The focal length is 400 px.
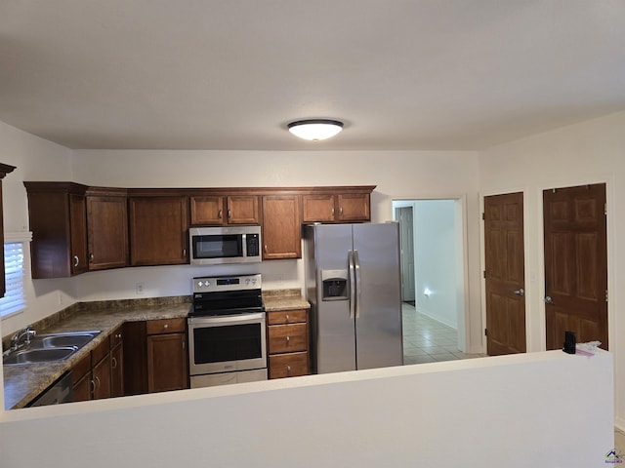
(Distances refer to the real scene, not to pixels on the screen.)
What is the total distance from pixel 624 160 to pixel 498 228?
160 cm

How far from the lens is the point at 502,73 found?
223cm

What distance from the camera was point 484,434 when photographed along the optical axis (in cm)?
180

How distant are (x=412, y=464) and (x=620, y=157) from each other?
291 centimetres

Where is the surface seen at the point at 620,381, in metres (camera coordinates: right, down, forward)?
(2.42, 1.16, 3.17)

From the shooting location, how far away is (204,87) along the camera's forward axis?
91.8 inches

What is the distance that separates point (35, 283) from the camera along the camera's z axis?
130 inches

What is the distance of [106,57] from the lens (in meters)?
1.90

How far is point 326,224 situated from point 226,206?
41.6 inches

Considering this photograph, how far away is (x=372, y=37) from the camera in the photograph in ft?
5.71

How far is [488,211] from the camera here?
4777 millimetres

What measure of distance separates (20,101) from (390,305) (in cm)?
339

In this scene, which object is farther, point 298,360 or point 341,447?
point 298,360

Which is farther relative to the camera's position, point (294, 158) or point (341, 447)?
point (294, 158)

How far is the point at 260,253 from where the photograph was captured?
414 centimetres

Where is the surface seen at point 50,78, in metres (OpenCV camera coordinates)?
(-1.40, -0.83, 2.16)

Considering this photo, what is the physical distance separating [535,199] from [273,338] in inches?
116

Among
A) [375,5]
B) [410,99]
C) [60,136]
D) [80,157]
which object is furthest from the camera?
[80,157]

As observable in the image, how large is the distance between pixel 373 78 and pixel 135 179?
9.80ft

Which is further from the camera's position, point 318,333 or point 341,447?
point 318,333

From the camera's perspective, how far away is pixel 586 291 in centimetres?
345

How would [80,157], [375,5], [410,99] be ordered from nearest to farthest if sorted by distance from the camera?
[375,5], [410,99], [80,157]

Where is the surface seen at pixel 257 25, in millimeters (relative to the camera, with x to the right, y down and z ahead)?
(-222, -838, 1620)
